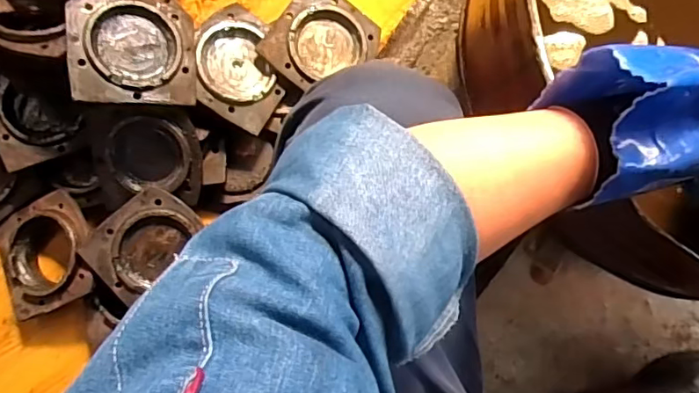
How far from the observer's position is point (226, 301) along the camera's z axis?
0.640ft

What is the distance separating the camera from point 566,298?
0.824 meters

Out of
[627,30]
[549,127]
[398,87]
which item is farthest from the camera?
[627,30]

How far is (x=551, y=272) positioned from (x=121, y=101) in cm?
66.8

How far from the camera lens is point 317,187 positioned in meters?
0.240

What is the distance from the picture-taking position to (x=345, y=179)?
0.794ft

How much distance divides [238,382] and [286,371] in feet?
0.049

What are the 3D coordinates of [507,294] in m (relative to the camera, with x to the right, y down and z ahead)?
(0.235, 0.146, 0.822)

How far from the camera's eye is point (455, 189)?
265mm

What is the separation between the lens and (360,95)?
0.323 metres

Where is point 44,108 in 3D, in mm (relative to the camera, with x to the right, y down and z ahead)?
(-500, -144, 889)

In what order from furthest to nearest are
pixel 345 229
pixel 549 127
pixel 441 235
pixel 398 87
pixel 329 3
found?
pixel 329 3 → pixel 398 87 → pixel 549 127 → pixel 441 235 → pixel 345 229

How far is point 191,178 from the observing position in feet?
2.726

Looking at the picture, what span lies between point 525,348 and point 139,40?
72.3cm

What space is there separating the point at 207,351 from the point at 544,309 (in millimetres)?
733

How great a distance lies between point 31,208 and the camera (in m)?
0.928

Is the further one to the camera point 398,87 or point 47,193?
point 47,193

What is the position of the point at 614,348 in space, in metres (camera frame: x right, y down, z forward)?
(0.392, 0.225, 0.824)

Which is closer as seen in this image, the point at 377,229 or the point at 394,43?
the point at 377,229

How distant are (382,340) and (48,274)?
86.4cm

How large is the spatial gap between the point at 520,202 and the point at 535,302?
593 millimetres

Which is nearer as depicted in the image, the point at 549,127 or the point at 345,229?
the point at 345,229

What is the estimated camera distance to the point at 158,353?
18.8cm
